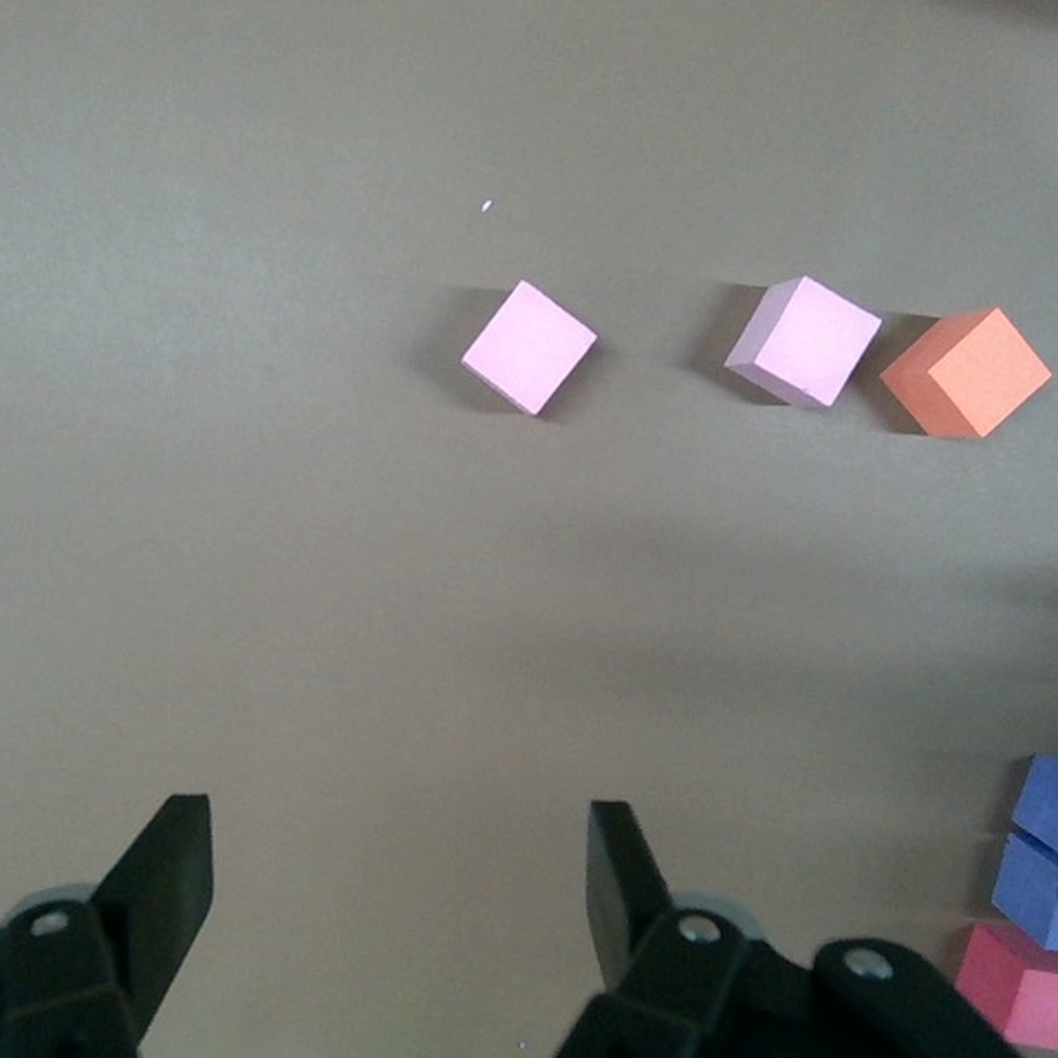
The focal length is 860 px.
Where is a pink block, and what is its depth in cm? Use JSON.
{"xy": [530, 347], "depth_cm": 54.1}
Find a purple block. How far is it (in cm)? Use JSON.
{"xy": [805, 340], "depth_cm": 54.6}
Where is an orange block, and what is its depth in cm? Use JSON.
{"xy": [970, 369], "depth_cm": 55.0}
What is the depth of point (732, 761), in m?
0.653
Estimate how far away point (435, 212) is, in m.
0.585
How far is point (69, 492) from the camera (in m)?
0.608
